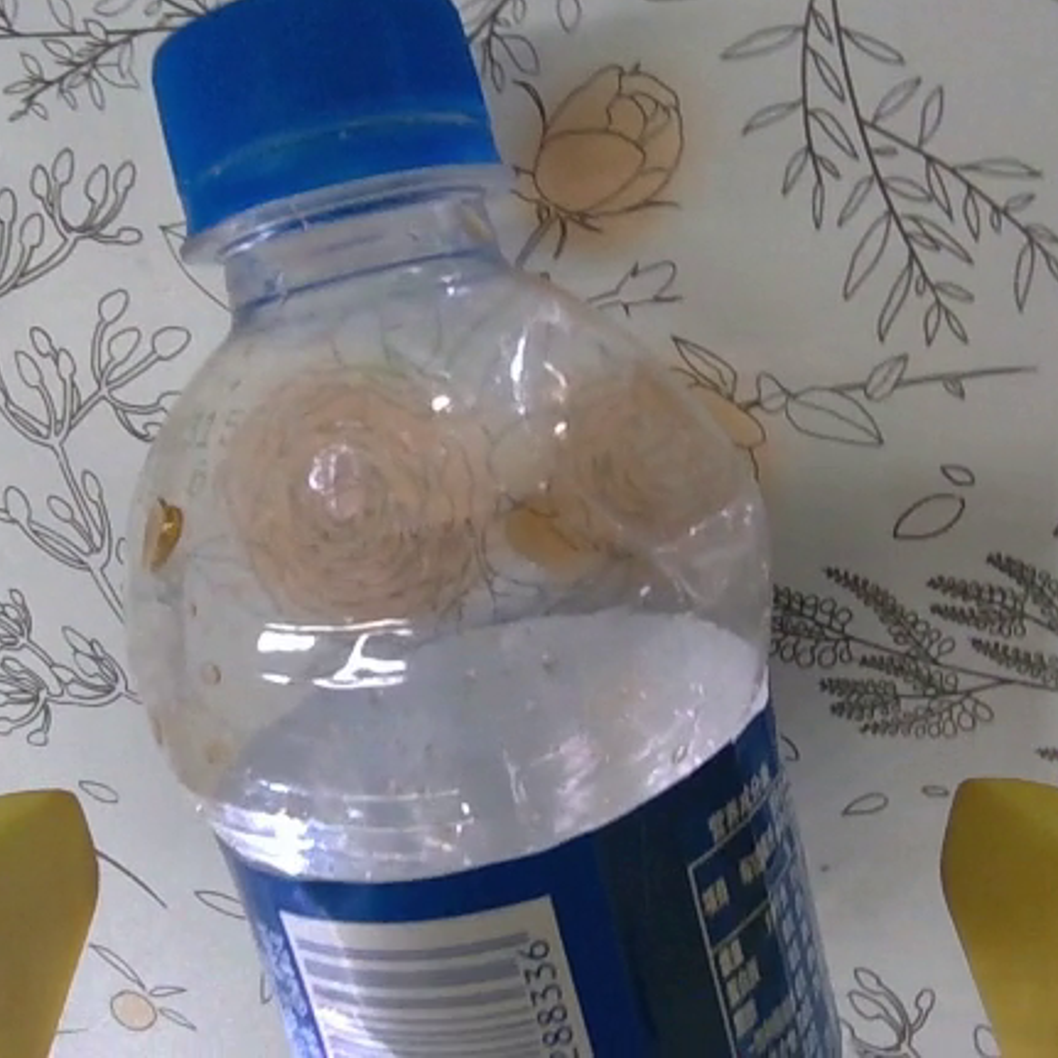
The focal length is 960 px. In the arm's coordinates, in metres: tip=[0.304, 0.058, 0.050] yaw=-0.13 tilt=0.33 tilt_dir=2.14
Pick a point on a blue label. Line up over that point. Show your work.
Blue label: pixel (656, 936)
Spot straight below the gripper: (520, 833)
Error right in the picture ≈ 0.014 m
Error up in the picture ≈ -0.004 m
Picture right, in the arm's axes = (cos(yaw), sin(yaw)) = (cos(-0.13), sin(-0.13)) = (0.992, -0.130)
Picture up, in the arm's axes = (-sin(yaw), cos(yaw)) = (0.130, 0.992)
Move = error right × picture right + error up × picture up = 0.014 × (0.992, -0.130) + (-0.004) × (0.130, 0.992) = (0.013, -0.006) m
Target = tip + move = (0.304, 0.058) + (0.013, -0.006) = (0.317, 0.052) m
Distance to move = √(0.013² + (-0.006)²) = 0.014 m
Lined up before the move (within 0.02 m)? 0.014 < 0.02, so yes
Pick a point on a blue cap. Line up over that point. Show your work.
Blue cap: pixel (322, 82)
Spot straight below the gripper: (520, 833)
Error right in the picture ≈ -0.018 m
Error up in the picture ≈ 0.071 m
Picture right, in the arm's axes = (cos(yaw), sin(yaw)) = (cos(-0.13), sin(-0.13)) = (0.992, -0.130)
Picture up, in the arm's axes = (-sin(yaw), cos(yaw)) = (0.130, 0.992)
Move = error right × picture right + error up × picture up = -0.018 × (0.992, -0.130) + 0.071 × (0.130, 0.992) = (-0.009, 0.073) m
Target = tip + move = (0.304, 0.058) + (-0.009, 0.073) = (0.295, 0.131) m
Distance to move = √((-0.009)² + 0.073²) = 0.074 m
Lined up before the move (within 0.02 m)? 0.074 ≥ 0.02, so no
